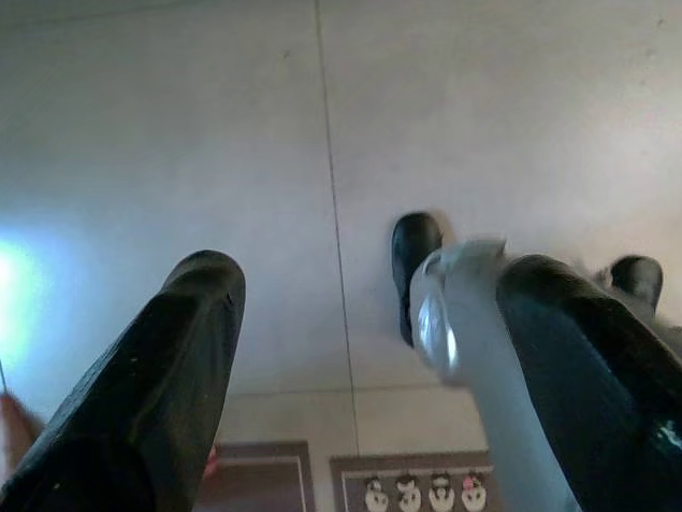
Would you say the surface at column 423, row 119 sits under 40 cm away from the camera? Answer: nope
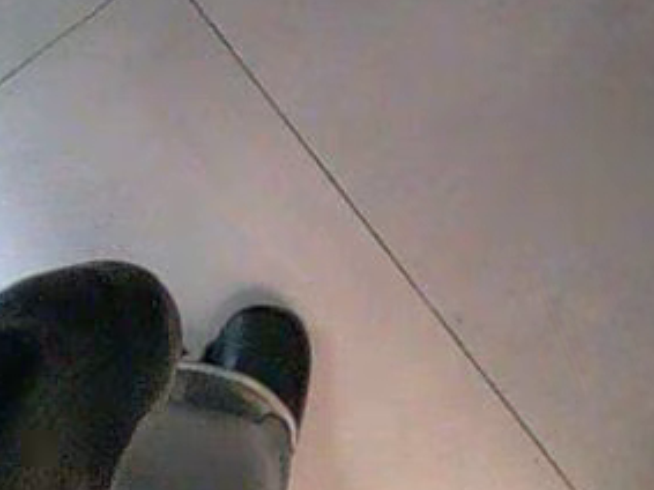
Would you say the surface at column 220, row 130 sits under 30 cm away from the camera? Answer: nope
